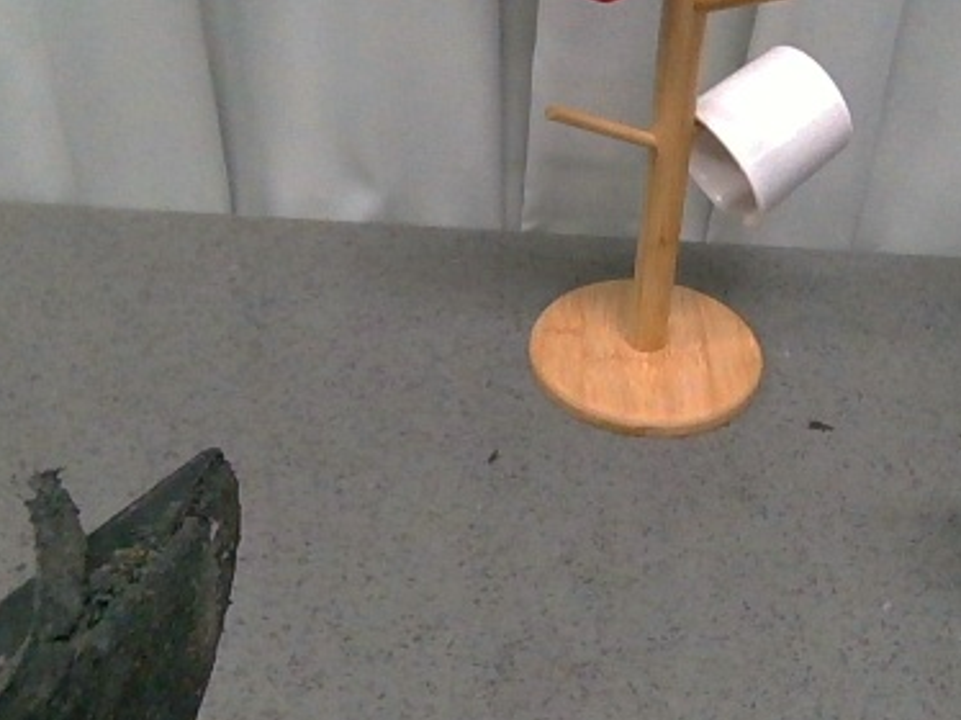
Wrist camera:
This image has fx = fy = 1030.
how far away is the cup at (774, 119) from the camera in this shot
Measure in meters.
0.499 metres
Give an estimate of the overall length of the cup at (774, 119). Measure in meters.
0.092 metres
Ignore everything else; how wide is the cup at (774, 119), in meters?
0.062 metres
